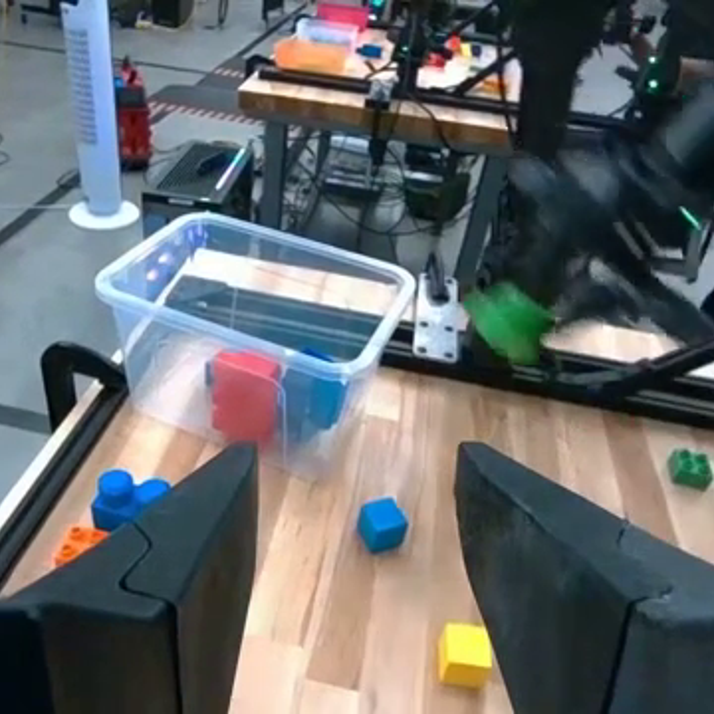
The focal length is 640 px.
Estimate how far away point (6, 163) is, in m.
3.276
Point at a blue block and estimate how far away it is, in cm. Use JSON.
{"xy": [383, 522], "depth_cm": 52.9}
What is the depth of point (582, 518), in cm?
7.7
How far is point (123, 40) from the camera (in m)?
5.078
